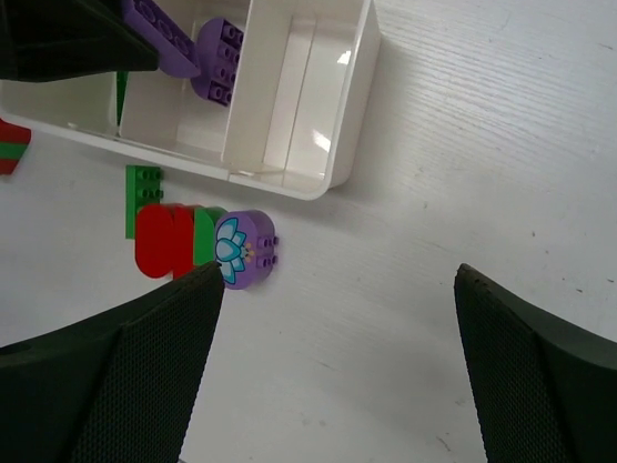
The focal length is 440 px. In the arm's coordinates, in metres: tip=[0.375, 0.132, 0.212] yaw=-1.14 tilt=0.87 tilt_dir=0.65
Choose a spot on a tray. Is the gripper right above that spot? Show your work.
Tray: at (333, 86)
Going straight down, the gripper lands at: (412, 236)
Offset right in the image ≈ -0.064 m
Offset up in the image ≈ 0.120 m
Image right, in the arm's axes = (cos(yaw), sin(yaw)) = (cos(-1.14), sin(-1.14)) = (0.418, -0.909)
Image up, in the arm's axes = (-sin(yaw), cos(yaw)) = (0.909, 0.418)
Move = offset right × image right + offset up × image up = -0.064 × (0.418, -0.909) + 0.120 × (0.909, 0.418) = (0.082, 0.108) m
Goal = tip + move = (0.375, 0.132) + (0.082, 0.108) = (0.457, 0.240) m
Length of the move = √(0.082² + 0.108²) = 0.136 m
Lined up (within 0.02 m)? 0.136 ≥ 0.02, so no
